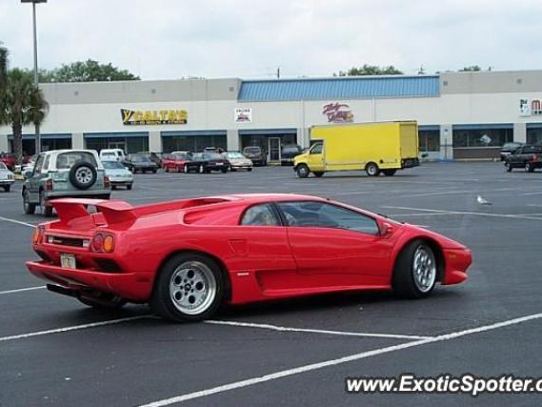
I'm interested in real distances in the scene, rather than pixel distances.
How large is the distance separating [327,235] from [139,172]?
195ft

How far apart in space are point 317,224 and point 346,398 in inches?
148

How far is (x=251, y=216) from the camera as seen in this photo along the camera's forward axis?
9.63 m

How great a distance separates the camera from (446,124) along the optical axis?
77410mm

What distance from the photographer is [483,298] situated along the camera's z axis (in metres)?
10.4

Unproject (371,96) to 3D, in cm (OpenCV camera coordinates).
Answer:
(847, -895, 7804)

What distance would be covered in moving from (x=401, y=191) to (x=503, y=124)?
44.8 metres

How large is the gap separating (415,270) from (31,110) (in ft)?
178

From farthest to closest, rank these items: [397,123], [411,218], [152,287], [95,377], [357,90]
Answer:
[357,90] > [397,123] > [411,218] > [152,287] > [95,377]

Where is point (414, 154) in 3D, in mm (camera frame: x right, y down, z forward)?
(8134, -2747, 52572)

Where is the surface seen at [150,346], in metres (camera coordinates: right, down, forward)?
(-1.06, 1.26, 8.21)

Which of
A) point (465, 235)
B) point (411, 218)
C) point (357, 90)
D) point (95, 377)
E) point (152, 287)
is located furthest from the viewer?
point (357, 90)

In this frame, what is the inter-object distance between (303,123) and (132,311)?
70.0 metres

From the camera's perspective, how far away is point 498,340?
8.15 metres

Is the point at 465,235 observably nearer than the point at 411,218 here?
Yes

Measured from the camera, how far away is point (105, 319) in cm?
964

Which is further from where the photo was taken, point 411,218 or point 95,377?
point 411,218

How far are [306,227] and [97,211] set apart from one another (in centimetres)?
221

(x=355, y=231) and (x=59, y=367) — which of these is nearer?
(x=59, y=367)

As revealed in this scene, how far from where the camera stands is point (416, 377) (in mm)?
6864

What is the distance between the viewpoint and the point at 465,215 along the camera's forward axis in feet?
74.3

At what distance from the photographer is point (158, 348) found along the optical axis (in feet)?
26.7

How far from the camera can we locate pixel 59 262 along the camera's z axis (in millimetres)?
9516
